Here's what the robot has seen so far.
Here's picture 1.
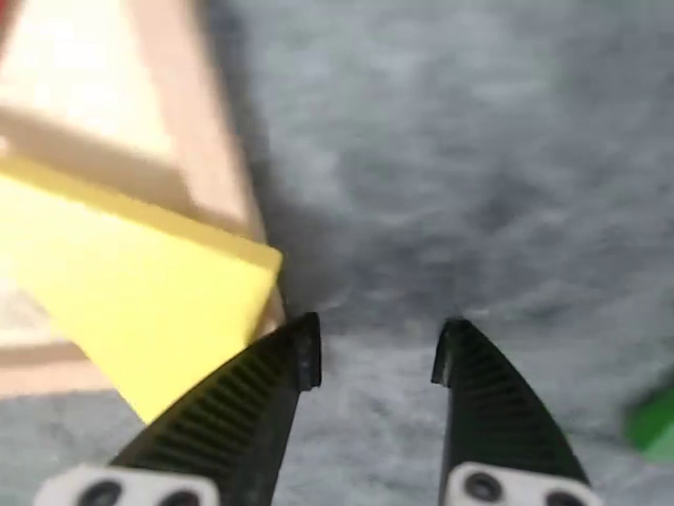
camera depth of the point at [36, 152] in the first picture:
10 cm
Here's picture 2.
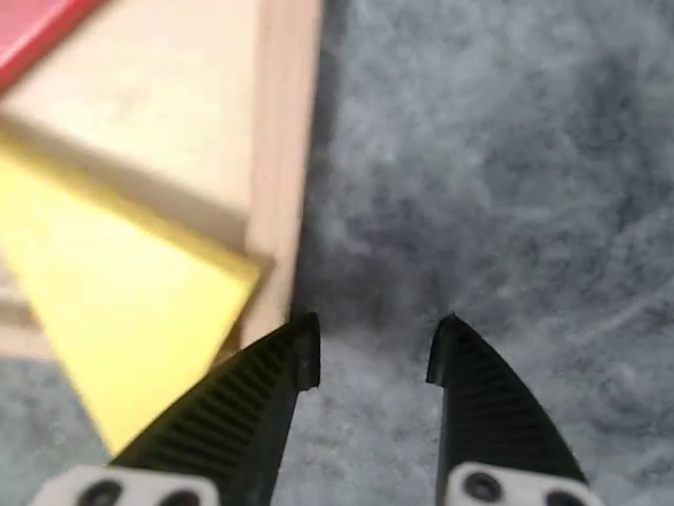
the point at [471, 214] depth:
11 cm
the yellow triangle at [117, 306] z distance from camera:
12 cm
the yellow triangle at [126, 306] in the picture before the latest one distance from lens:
11 cm
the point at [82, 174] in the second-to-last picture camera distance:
11 cm
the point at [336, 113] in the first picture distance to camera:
10 cm
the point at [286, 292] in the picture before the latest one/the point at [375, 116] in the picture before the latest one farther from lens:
the point at [286, 292] in the picture before the latest one
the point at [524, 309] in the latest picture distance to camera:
12 cm
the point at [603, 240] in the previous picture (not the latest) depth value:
11 cm
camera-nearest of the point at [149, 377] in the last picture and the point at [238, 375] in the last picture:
the point at [238, 375] in the last picture
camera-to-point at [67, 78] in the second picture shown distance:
10 cm
